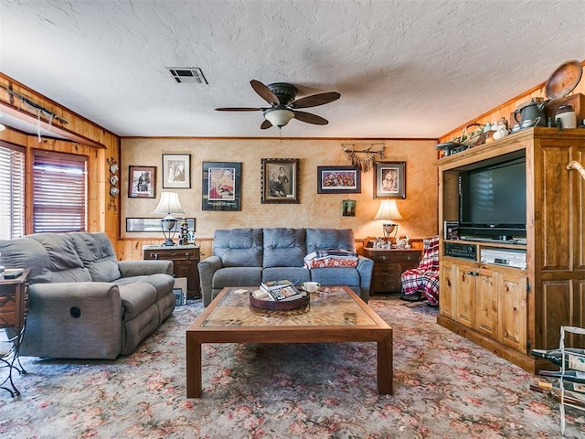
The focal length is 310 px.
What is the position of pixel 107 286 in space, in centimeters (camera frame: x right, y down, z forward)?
(-141, 51, 233)

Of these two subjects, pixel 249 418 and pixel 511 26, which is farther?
pixel 511 26

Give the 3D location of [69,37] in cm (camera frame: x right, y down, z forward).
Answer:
(-162, -131, 221)

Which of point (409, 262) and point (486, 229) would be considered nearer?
point (486, 229)

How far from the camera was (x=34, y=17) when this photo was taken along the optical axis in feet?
6.52

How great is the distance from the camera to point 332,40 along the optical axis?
2.26m

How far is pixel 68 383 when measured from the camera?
2.04 metres

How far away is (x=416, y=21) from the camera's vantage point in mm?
2027

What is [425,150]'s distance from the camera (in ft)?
16.5

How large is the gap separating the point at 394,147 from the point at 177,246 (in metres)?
3.69

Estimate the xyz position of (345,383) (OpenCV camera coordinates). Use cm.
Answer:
(35, 108, 202)

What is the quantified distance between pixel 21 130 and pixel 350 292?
422 cm

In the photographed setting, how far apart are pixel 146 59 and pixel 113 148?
8.78 ft

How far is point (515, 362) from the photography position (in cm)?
231

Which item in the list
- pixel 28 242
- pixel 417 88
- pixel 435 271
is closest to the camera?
pixel 28 242

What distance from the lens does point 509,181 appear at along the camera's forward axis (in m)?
2.64

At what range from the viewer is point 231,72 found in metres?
2.76

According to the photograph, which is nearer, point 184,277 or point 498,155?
point 498,155

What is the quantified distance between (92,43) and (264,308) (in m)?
2.36

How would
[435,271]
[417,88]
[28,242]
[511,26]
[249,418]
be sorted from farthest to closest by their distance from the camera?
[435,271] → [417,88] → [28,242] → [511,26] → [249,418]

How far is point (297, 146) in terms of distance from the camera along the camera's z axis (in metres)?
4.95

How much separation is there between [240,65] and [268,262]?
2.54 m

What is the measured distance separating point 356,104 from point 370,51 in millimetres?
1115
